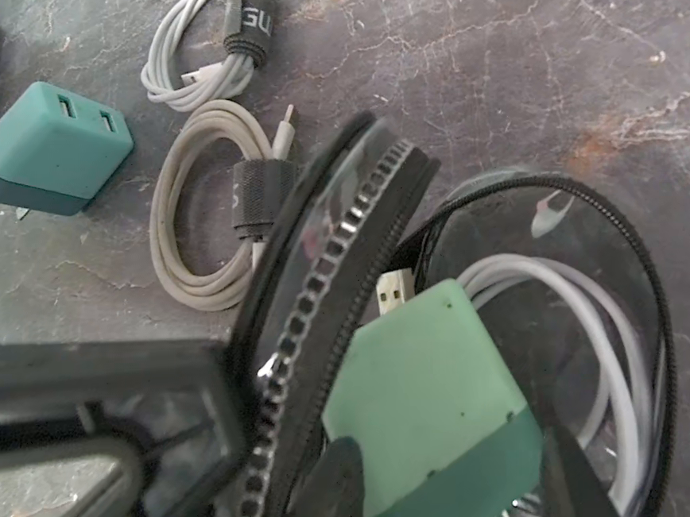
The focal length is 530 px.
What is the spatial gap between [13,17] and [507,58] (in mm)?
332

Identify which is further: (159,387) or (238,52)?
(238,52)

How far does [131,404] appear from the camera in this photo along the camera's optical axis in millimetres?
81

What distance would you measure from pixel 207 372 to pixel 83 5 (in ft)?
0.973

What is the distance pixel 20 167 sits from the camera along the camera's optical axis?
24.1 cm

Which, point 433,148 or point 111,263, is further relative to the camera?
point 111,263

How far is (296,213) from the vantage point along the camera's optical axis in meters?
0.087

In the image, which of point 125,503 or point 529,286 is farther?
point 529,286

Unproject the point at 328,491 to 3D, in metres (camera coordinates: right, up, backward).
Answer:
(-0.001, -0.032, -0.088)

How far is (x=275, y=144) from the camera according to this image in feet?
0.646

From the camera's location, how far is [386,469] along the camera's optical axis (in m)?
0.103

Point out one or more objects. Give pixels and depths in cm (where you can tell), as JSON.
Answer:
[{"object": "coiled white cable", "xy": [610, 339]}, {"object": "mint-green charger", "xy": [428, 372]}, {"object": "open pouch", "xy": [519, 233], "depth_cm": 14.9}]

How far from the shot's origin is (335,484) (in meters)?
0.089

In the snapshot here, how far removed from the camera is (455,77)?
0.547 ft

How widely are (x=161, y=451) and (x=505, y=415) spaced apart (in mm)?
62

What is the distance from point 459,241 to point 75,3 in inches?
10.70

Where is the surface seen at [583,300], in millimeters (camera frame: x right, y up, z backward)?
(60, -10, -127)

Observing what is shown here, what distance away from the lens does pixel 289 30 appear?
0.702 feet
